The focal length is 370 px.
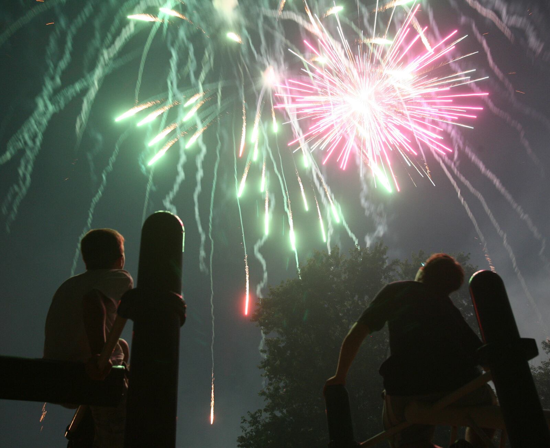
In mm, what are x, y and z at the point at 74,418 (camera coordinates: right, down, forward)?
(-1308, 1265, 2383)

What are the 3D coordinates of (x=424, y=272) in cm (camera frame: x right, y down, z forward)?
(115, 37, 280)

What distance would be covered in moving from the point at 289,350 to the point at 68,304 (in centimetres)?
2162

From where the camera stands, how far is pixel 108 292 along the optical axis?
7.57 feet

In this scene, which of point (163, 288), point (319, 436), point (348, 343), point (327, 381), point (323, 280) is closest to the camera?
point (163, 288)

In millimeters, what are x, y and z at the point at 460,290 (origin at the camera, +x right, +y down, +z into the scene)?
(14095, 5055, 27781)

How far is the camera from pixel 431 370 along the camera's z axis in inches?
91.2

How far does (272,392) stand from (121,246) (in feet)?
71.1

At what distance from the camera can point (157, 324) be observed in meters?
1.25

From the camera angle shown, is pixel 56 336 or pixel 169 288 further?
pixel 56 336

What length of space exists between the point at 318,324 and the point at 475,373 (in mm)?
21621

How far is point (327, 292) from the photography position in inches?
1000

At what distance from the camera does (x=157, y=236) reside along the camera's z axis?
1.46m

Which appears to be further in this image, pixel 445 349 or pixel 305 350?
pixel 305 350

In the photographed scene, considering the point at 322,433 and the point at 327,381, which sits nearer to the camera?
the point at 327,381

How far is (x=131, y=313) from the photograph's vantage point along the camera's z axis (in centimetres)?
127

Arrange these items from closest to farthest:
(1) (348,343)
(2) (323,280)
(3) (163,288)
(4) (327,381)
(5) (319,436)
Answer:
(3) (163,288) → (4) (327,381) → (1) (348,343) → (5) (319,436) → (2) (323,280)

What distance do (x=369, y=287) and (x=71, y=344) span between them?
26.4 meters

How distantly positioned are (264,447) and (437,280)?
20.7 meters

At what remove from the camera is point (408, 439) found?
225 cm

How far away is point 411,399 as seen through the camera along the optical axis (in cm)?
229

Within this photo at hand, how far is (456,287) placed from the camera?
2.74 meters

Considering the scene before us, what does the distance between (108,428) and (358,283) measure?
26.0 m
